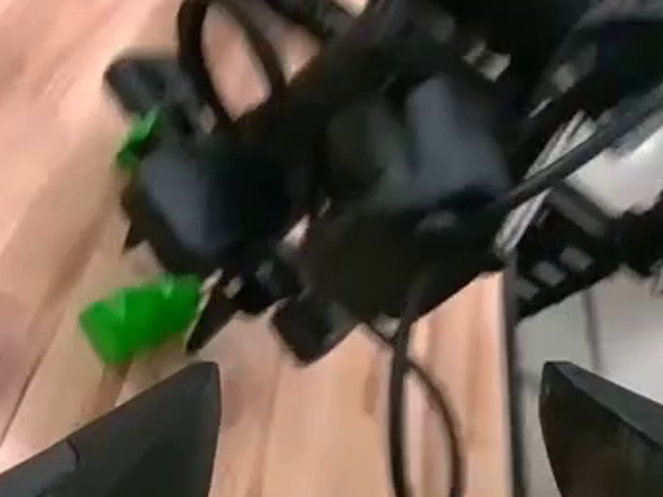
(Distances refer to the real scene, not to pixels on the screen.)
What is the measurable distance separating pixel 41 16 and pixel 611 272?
70.7 centimetres

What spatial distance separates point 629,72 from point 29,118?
54.0cm

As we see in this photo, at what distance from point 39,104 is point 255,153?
0.184 metres

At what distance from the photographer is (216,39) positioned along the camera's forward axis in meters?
0.548

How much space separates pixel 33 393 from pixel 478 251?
234 millimetres

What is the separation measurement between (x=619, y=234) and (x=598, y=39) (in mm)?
294

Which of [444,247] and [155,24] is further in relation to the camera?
[155,24]

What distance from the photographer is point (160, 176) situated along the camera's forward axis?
28.7 cm

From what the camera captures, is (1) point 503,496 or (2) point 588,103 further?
(2) point 588,103

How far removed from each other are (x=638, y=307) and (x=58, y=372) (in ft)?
9.582

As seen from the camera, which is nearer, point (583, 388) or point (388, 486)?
point (583, 388)

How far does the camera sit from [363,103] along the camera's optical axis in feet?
0.799

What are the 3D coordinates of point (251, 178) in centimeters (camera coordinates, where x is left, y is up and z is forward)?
(3.9, 3.4, 30.5)

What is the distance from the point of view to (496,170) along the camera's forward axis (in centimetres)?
22.9

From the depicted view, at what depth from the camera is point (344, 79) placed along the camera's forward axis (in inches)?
9.97

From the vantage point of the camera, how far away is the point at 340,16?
2.138ft

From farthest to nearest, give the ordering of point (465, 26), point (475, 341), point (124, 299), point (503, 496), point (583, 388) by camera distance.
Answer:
point (475, 341)
point (503, 496)
point (124, 299)
point (465, 26)
point (583, 388)

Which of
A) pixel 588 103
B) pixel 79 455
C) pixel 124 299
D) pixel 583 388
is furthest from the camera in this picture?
pixel 588 103

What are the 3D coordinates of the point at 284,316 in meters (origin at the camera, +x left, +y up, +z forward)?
(0.024, -0.034, 0.312)

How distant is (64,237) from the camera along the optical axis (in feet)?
1.205

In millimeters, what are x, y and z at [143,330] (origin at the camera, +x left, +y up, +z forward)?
(106, -46, 349)

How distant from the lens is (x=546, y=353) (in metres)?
2.171

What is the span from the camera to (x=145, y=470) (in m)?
0.071
